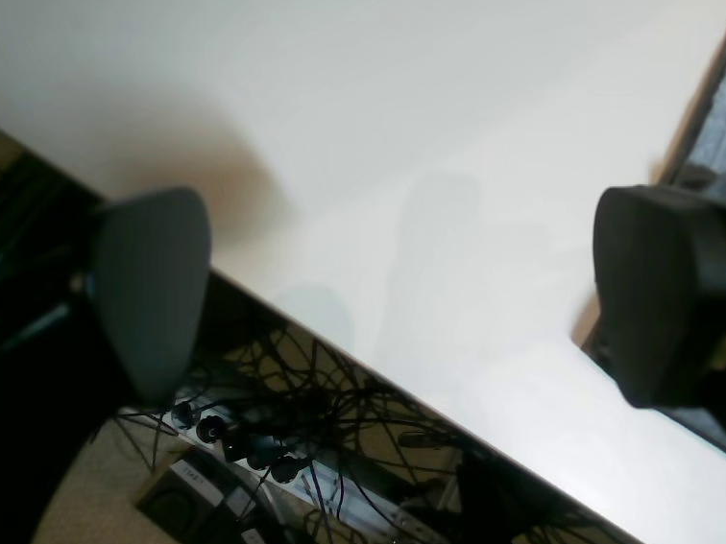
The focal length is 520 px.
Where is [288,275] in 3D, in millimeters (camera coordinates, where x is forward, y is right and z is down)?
(190, -26, 1)

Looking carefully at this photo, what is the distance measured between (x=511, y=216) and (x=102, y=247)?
17.0 centimetres

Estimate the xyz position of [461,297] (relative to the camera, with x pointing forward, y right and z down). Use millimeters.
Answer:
(200, 38, 10)

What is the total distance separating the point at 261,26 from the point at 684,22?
0.687 ft

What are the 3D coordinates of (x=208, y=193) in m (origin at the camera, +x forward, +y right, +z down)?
(0.190, -0.054, -0.028)

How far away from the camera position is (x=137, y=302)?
0.077 m

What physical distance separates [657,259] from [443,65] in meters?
0.170

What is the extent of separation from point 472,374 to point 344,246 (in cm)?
6.8

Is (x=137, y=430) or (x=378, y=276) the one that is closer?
(x=378, y=276)

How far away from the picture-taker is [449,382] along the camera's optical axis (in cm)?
19.4

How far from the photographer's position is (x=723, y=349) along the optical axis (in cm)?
6.3

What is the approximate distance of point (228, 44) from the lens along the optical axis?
0.201 m

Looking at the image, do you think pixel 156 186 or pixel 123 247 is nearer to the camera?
pixel 123 247

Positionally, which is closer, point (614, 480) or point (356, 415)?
point (614, 480)

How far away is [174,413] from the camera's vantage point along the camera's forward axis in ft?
2.771

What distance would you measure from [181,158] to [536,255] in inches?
5.52

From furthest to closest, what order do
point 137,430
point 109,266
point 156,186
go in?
point 137,430, point 156,186, point 109,266

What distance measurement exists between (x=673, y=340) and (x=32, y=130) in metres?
0.199

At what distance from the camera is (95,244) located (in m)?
0.068

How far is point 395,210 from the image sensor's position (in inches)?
7.92

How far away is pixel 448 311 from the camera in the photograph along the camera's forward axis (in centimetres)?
19.8

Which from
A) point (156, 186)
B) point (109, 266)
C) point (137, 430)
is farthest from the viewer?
point (137, 430)

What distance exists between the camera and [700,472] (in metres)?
0.206
